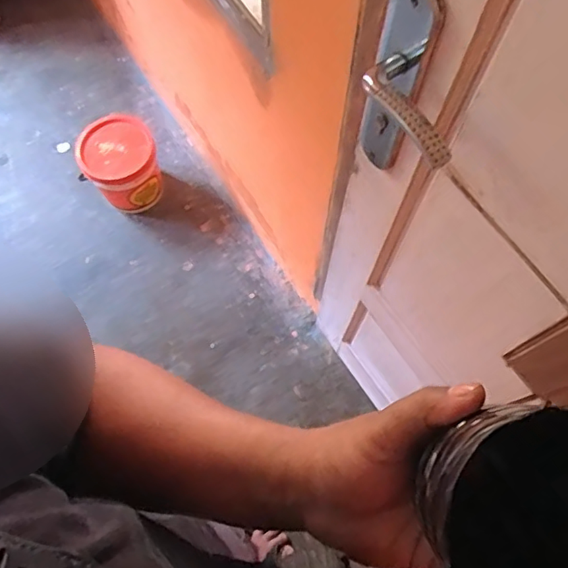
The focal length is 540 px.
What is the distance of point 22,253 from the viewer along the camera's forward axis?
1.465m

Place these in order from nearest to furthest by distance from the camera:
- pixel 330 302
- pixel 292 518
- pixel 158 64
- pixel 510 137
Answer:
1. pixel 292 518
2. pixel 510 137
3. pixel 330 302
4. pixel 158 64

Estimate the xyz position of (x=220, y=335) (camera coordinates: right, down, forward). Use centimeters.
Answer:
(-16.4, 13.3, 138.1)

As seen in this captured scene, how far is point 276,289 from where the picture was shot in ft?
4.687

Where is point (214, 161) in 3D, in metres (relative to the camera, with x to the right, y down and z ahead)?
(-0.190, -0.333, 1.459)

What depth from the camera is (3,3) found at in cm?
157.6

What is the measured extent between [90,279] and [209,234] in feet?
1.101

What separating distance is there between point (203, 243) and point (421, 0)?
1.084m

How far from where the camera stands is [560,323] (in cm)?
51.8

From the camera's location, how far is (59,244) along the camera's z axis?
1448mm

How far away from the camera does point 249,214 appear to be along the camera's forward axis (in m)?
1.441

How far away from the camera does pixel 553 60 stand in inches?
15.01

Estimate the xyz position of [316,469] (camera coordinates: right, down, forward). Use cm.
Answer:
(1.8, 10.0, 28.9)

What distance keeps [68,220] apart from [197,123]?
0.447m

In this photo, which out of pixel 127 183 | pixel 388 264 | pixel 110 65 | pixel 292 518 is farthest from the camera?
pixel 110 65

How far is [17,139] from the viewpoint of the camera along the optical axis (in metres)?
1.533

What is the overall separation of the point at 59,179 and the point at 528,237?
135.7 cm

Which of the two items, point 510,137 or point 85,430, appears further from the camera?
point 510,137

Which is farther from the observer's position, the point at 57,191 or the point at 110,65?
the point at 110,65

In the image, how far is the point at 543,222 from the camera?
0.476 meters

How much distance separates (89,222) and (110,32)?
0.648 metres

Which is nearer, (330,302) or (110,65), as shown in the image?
(330,302)

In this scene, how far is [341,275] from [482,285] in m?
0.414
